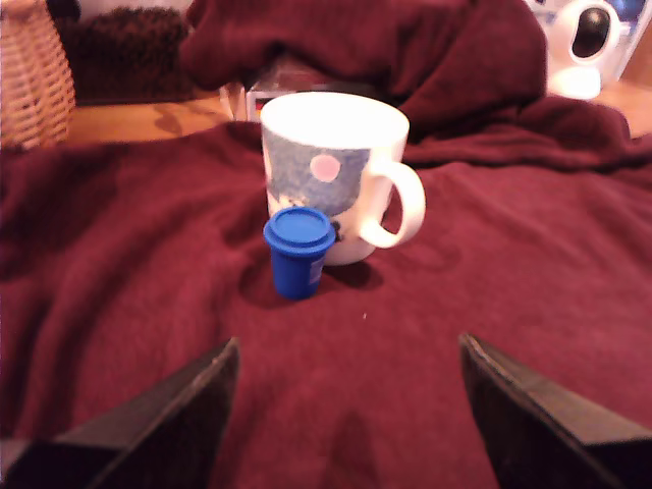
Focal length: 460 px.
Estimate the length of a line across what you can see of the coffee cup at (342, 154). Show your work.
Actual size ≈ 10.7 cm
Edges: (337, 93), (351, 261)
Apparent size = √((351 − 337)² + (261 − 93)²) = 169 px
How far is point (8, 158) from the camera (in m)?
0.266
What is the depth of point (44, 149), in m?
0.280
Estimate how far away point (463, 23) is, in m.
0.391
